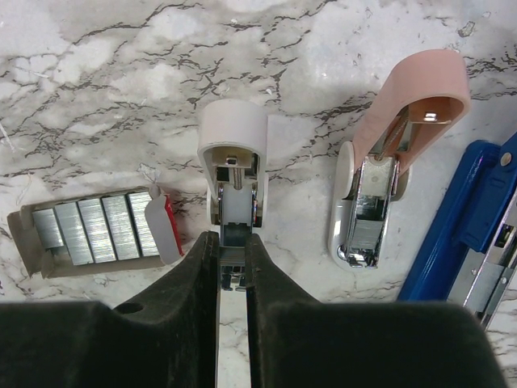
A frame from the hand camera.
### Find: distance between gripper tips and the blue stapler seen at [511, 174]. (in millimetres)
The blue stapler seen at [511, 174] is 119 millimetres away.

